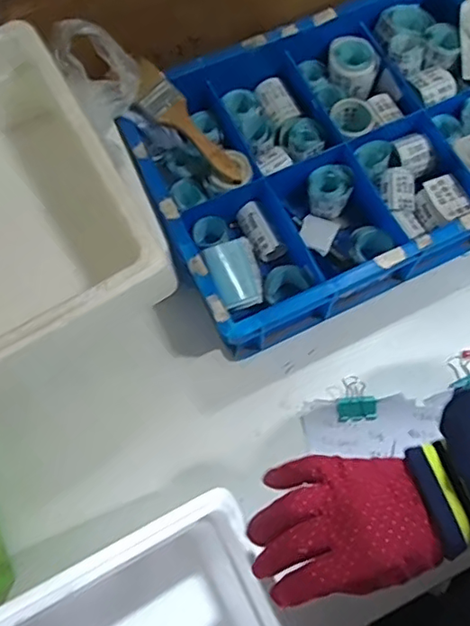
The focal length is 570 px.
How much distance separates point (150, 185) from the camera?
22.96 inches

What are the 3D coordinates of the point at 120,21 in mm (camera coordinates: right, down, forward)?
(-127, -327, 635)

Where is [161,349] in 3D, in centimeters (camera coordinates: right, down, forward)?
(-7.9, 3.8, 63.7)

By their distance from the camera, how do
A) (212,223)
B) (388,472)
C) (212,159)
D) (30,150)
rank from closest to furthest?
(388,472), (30,150), (212,159), (212,223)

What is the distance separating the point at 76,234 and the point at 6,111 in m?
0.124

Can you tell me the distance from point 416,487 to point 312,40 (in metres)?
0.532

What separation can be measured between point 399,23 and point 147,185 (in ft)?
1.185

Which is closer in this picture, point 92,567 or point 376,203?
point 92,567

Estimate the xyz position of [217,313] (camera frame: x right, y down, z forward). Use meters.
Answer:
(-0.015, 0.000, 0.534)

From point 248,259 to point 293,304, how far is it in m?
0.086

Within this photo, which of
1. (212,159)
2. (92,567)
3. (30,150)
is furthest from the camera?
(212,159)

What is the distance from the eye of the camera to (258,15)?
2.143ft

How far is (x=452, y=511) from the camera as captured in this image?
363 millimetres

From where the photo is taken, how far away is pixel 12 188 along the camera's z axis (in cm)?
52.7

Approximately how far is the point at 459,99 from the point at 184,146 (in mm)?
322

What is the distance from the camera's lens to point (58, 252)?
538 millimetres

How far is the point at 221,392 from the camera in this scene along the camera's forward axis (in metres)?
0.622

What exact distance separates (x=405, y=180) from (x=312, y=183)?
0.103m

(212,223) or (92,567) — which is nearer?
(92,567)

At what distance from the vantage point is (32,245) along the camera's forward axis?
1.749 ft

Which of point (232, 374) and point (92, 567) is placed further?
point (232, 374)

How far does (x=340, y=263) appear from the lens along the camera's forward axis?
61.6 centimetres

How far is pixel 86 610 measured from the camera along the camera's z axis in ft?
1.718
